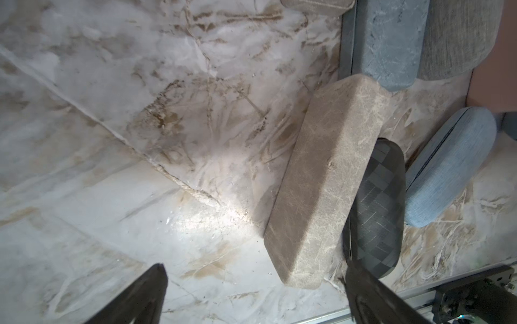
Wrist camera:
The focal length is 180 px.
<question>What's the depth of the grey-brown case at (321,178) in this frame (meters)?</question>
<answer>0.135 m</answer>
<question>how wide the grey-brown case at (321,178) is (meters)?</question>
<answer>0.064 m</answer>
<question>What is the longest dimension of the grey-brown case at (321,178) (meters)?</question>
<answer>0.154 m</answer>
